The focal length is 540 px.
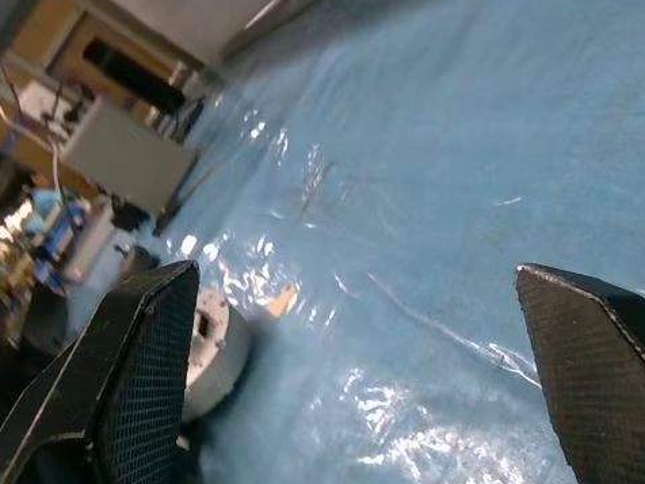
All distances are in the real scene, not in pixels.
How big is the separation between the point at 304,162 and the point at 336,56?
137 mm

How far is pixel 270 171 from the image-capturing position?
1.650 feet

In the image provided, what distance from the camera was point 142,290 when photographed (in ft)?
0.272

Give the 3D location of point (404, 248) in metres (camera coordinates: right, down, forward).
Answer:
(0.041, 0.004, 0.275)

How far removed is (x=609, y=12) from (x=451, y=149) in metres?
0.092

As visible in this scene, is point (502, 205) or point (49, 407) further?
point (502, 205)

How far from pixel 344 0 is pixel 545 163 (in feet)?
1.415

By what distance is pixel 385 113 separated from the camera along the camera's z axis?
37.1 centimetres

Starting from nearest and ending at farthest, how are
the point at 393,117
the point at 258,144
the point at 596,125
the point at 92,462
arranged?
the point at 92,462
the point at 596,125
the point at 393,117
the point at 258,144

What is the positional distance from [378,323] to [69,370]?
0.207 meters

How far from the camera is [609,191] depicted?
19.4 centimetres

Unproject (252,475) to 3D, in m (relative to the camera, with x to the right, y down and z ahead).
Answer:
(-0.036, 0.121, 0.278)

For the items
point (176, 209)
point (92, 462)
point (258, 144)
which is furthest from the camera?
point (176, 209)

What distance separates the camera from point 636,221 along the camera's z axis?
0.180 meters

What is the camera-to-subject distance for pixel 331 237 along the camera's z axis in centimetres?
34.2

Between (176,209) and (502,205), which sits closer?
(502,205)

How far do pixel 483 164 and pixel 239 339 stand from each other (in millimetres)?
180

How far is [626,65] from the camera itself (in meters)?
0.216

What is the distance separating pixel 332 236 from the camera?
0.342 meters

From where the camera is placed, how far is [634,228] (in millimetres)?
179

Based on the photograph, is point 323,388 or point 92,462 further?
point 323,388

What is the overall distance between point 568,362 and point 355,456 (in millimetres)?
160

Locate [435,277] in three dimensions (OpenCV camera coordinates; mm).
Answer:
(51, 16, 246)
